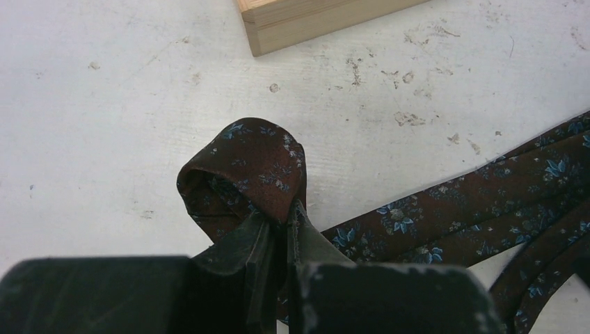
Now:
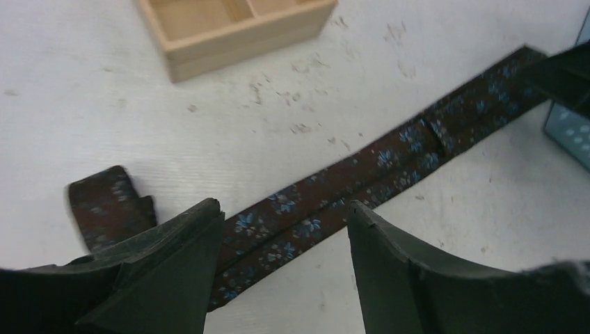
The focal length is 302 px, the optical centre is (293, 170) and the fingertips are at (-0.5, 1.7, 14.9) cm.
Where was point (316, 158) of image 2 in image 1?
[428, 162]
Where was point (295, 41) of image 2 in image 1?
[412, 1]
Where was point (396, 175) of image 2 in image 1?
[567, 194]
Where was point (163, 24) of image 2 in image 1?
out of view
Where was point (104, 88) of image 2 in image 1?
[181, 61]
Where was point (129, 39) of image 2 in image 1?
[210, 4]
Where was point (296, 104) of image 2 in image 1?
[407, 86]
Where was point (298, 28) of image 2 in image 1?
out of view
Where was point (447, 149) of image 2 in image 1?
out of view
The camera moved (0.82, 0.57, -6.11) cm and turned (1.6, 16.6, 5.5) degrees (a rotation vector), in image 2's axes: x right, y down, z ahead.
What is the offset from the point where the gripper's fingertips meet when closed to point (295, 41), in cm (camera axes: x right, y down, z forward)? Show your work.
Same point in image 1: (412, 1)
Lens distortion: small
Corrected for the turn = (412, 1) rotated by (-1.6, -16.6, -5.5) degrees = (303, 16)
Disparity in y = 16 − 41 = -25 px
Pixels from centre = 16 − 170 = -154 px
Depth = (focal length × move down − pixels from centre × move ahead) ÷ disparity = (302 × 0.57 − (-154) × (-6.11)) ÷ (-25) = (172.14 − 940.94) ÷ (-25) = -768.8 ÷ (-25) = 30.8 cm
Right of the camera = (x − centre x) × depth ÷ focal length = (295 − 293) × 30.8 ÷ 302 = 0.2 cm
Down from the camera = (y − centre y) × depth ÷ focal length = (41 − 170) × 30.8 ÷ 302 = -13.2 cm
From the fingertips = (right, down, depth) − fingertips = (0.2, -13.2, 30.8) − (-0.5, 1.7, 14.9) = (0.7, -14.9, 15.9) cm
Between the fingers? no
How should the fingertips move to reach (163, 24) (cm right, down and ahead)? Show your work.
Same point in image 1: out of view, so can't triangulate
Depth by eye ≈ 27.0 cm
Right of the camera ≈ -11.8 cm
Down from the camera ≈ -13.3 cm
From the fingertips = (right, down, depth) − fingertips = (-11.8, -13.3, 27.0) − (-0.5, 1.7, 14.9) = (-11.3, -15.0, 12.1) cm
Between the fingers? no
